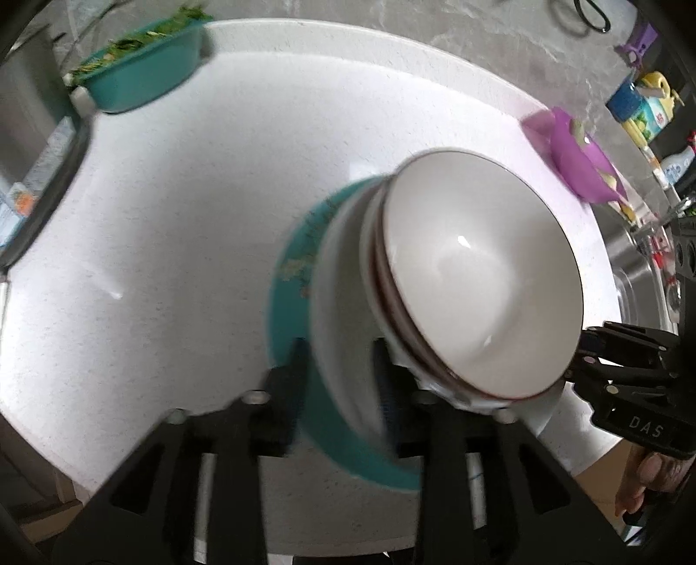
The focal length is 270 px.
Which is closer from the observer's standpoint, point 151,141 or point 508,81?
point 151,141

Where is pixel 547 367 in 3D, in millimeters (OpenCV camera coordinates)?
(104, 45, 99)

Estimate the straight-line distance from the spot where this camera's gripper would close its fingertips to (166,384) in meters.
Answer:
0.116

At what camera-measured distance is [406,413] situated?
7.3cm

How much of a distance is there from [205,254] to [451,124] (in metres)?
0.325

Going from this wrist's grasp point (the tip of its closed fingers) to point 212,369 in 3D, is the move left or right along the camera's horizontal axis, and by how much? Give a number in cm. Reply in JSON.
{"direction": "left", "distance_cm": 7.9}

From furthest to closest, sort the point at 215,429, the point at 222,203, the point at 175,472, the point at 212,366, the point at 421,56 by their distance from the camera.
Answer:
the point at 421,56, the point at 222,203, the point at 212,366, the point at 215,429, the point at 175,472

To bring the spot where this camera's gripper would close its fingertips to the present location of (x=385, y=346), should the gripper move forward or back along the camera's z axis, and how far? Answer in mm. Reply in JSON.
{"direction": "back", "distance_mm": 27}

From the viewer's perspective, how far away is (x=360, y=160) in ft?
0.746

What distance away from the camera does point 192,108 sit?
0.224 meters

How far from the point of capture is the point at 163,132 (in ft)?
0.676

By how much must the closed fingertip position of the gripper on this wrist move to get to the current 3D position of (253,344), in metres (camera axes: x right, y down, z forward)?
(-0.053, 0.006, 0.025)

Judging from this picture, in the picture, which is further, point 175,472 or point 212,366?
point 212,366

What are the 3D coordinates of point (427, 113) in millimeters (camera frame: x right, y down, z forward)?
(112, -211, 284)

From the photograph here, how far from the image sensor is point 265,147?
21.4cm

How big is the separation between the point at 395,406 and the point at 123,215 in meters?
0.240

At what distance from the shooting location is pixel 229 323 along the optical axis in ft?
0.516

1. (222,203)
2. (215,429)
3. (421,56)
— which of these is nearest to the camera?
(215,429)

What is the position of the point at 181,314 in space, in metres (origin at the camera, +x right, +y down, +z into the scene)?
(-0.105, 0.024, 0.153)

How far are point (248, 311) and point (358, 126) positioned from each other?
0.695 feet

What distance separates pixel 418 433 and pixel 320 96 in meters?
0.324

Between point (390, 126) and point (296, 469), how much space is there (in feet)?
1.050

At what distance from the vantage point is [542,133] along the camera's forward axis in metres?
0.357

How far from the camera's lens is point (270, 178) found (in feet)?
0.663

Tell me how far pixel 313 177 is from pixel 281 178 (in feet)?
0.087

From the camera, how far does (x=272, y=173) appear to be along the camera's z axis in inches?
8.06
